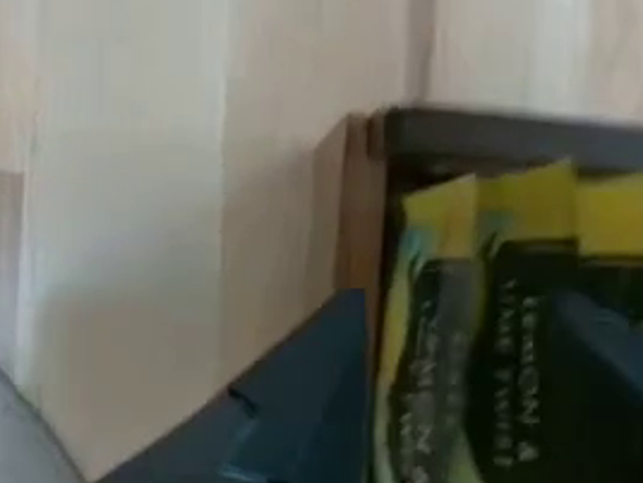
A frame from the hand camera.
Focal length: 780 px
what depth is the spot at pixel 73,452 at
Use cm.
Approx. 18.3 centimeters
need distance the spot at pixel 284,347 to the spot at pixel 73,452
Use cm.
Approx. 11.5 centimeters
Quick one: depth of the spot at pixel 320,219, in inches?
Approx. 7.5 inches
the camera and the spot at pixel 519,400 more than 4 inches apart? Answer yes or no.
Yes
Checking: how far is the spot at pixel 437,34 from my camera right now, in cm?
Approx. 19.5 centimeters
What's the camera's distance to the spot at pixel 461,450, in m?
Approx. 0.125 meters
